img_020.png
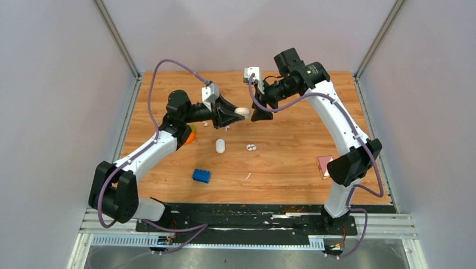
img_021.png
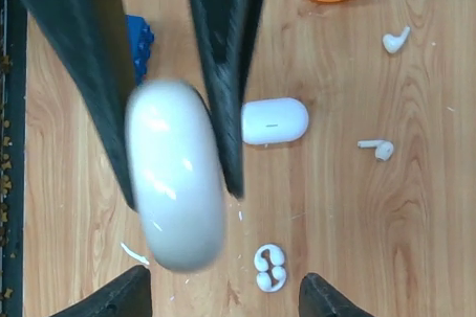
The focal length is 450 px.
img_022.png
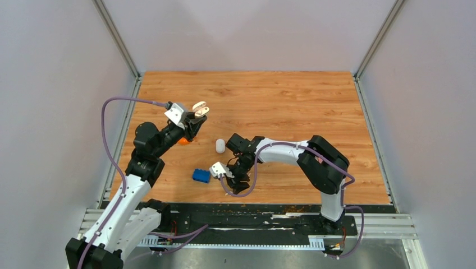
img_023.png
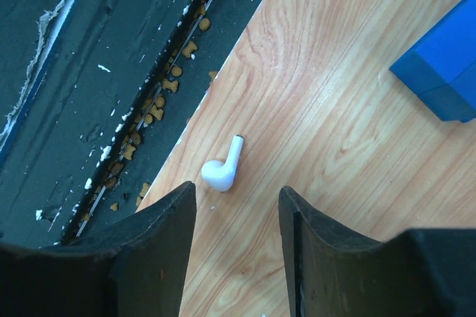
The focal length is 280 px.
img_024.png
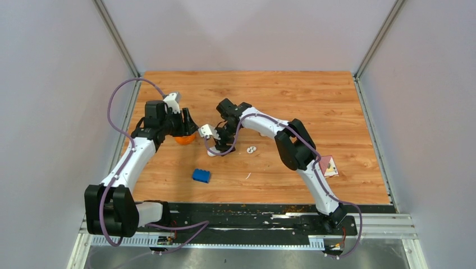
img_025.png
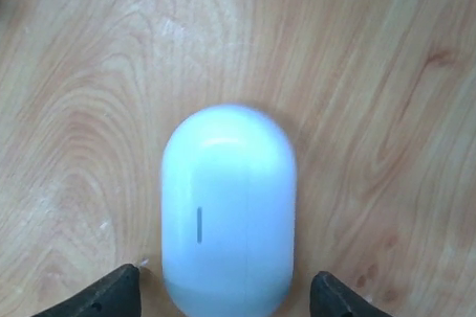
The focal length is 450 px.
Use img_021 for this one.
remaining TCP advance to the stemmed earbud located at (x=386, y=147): 235 millimetres
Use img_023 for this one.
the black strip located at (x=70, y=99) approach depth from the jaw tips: 57 millimetres
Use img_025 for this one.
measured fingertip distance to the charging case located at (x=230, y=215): 29 millimetres
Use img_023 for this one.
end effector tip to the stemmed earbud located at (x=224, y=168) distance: 15 millimetres
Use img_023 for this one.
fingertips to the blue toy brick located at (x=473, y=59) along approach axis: 19 millimetres
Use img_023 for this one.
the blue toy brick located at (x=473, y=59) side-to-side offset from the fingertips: 95 millimetres to the right
